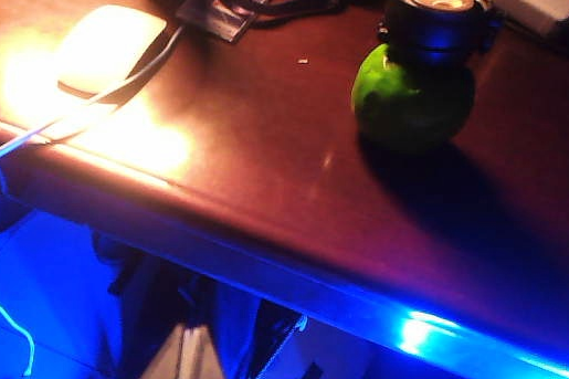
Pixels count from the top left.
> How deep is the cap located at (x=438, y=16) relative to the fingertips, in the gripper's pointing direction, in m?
0.235 m.
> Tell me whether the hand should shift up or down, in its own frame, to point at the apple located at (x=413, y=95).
Down.
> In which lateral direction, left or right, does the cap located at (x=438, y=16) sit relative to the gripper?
Right.
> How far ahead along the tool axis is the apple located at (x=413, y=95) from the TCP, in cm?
23.2 cm.
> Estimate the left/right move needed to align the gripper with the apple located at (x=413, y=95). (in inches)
4.7 in to the right.
